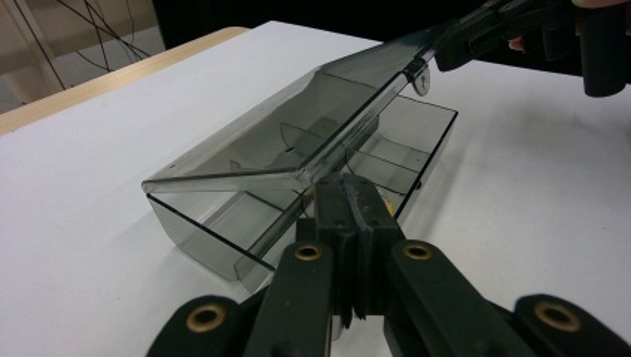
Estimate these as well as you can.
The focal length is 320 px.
Of the spot at (x=81, y=54) and the spot at (x=463, y=148), the one nearer the lens is the spot at (x=463, y=148).
The depth of the spot at (x=137, y=31) is 151.3 cm.
Going straight from the spot at (x=508, y=280) to the spot at (x=137, y=31) covers 179.8 cm.
The spot at (x=164, y=87) and the spot at (x=508, y=280) differ in depth, and the closer of them is the spot at (x=508, y=280).
Taking depth into account, the spot at (x=81, y=54) and the spot at (x=463, y=148) are 167.0 cm apart.
The distance from the camera to the spot at (x=125, y=101) is 34.4 cm.
